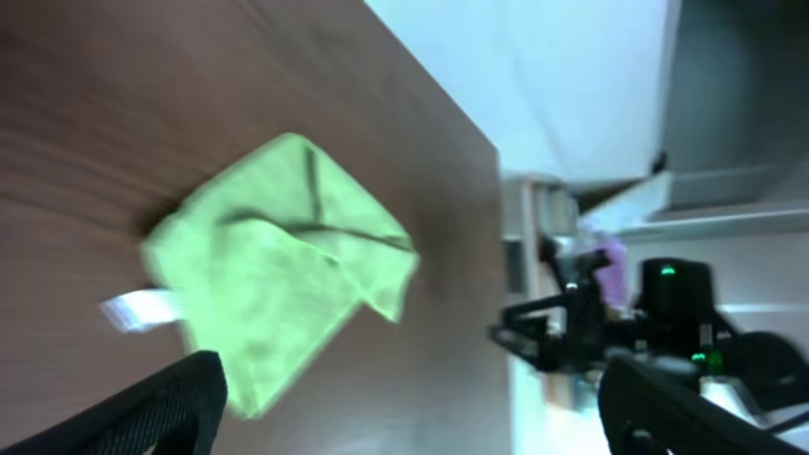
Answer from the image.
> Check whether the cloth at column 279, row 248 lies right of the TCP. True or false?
false
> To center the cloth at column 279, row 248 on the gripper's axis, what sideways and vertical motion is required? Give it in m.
Go 0.107 m left and 0.095 m down.
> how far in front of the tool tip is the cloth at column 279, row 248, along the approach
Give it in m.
About 0.232 m along the axis.
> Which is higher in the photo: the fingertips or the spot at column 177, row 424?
In the photo, the fingertips appear higher than the spot at column 177, row 424.
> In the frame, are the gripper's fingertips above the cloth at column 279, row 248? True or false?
False.
